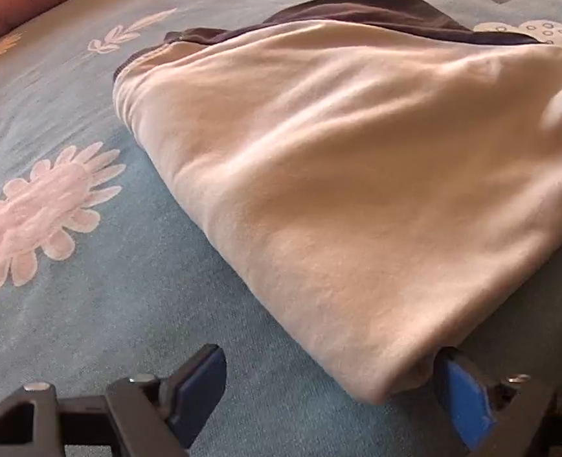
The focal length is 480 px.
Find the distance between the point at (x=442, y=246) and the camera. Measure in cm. 18.2 centimetres
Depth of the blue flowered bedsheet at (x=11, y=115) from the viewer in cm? 45.4 centimetres
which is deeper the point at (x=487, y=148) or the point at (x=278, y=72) the point at (x=278, y=72)
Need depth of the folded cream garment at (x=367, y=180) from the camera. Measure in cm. 20.1 centimetres
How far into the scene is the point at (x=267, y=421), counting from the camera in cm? 16.9 centimetres
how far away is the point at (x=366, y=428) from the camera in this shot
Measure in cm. 15.8 centimetres
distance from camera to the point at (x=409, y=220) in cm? 19.1 centimetres
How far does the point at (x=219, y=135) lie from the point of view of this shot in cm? 23.5 centimetres
